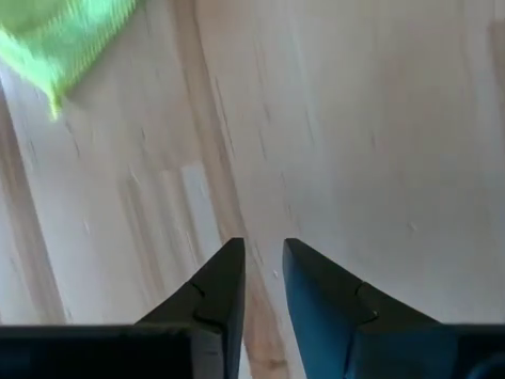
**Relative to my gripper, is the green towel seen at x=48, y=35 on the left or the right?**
Left

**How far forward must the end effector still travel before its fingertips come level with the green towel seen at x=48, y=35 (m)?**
0.047 metres

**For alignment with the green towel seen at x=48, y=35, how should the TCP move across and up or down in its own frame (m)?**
Left by 0.083 metres; up by 0.068 metres

